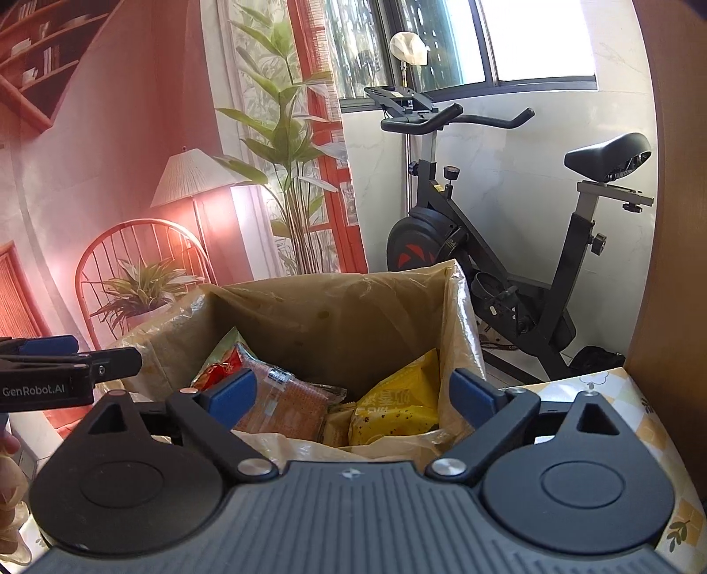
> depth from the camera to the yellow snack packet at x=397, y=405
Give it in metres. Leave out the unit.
0.251
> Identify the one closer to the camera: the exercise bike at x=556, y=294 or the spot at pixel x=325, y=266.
exercise bike at x=556, y=294
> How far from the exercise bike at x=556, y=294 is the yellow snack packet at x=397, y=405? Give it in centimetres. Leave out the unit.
75.8
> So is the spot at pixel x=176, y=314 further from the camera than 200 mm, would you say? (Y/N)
Y
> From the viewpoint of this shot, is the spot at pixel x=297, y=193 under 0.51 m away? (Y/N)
N
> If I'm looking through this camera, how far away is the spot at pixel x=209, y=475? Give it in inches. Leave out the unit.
2.0
